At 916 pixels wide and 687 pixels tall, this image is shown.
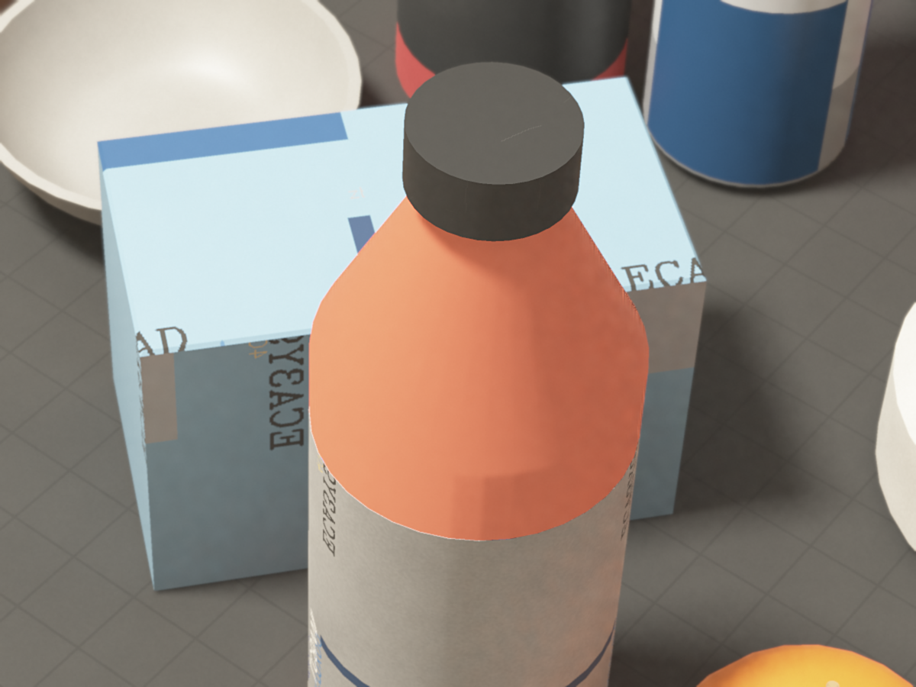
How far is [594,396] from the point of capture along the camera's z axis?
49.6cm

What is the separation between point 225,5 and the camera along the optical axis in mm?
738

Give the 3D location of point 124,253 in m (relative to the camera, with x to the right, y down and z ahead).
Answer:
(-0.069, -0.019, 0.592)

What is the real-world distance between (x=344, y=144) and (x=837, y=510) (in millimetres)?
142

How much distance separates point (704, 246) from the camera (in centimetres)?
71.0

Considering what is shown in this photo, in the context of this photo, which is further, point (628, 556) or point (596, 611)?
point (628, 556)

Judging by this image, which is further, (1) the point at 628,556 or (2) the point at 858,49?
(2) the point at 858,49

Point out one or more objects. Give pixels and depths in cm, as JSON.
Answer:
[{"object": "bottle", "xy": [474, 411], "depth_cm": 48.9}]

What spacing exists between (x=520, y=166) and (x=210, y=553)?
0.606 feet

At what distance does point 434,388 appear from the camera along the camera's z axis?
488 mm

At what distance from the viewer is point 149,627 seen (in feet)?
2.04

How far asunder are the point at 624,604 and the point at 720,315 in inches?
3.67

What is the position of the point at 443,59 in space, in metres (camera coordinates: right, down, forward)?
(-0.004, -0.071, 0.722)

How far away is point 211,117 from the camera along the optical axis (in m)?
0.73

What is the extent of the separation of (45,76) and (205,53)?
42 millimetres

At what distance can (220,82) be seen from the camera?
0.74 meters

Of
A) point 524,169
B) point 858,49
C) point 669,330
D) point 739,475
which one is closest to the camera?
point 524,169

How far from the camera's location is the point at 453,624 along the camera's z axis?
52.3 centimetres
